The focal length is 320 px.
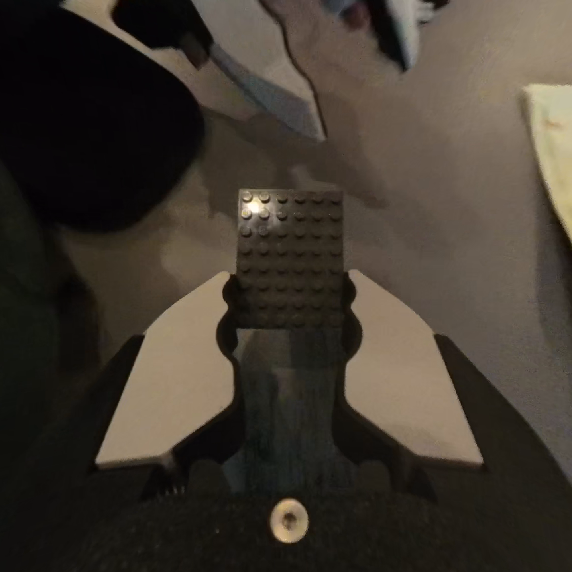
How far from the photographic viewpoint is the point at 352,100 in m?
0.238

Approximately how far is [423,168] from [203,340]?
202mm

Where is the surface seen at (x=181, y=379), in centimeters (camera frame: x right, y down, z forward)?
(-2.6, 2.3, 7.8)

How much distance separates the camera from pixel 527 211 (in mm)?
213

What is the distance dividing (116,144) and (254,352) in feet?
0.528

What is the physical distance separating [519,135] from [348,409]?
25.4cm

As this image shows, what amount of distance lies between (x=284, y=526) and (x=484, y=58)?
12.59 inches

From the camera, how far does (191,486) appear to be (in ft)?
0.183

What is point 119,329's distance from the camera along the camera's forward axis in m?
0.201

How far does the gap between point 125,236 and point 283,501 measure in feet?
0.681

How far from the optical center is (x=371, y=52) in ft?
0.812

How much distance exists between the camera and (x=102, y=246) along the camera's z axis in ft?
0.703

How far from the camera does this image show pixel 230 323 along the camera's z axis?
105 millimetres

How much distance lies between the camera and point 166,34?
0.203m

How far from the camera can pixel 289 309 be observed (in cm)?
14.3

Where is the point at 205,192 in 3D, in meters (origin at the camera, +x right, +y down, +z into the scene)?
(-0.056, -0.064, 0.222)

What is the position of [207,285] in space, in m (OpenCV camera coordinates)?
(-0.028, 0.000, 0.115)

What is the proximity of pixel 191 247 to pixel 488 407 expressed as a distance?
18.6 centimetres
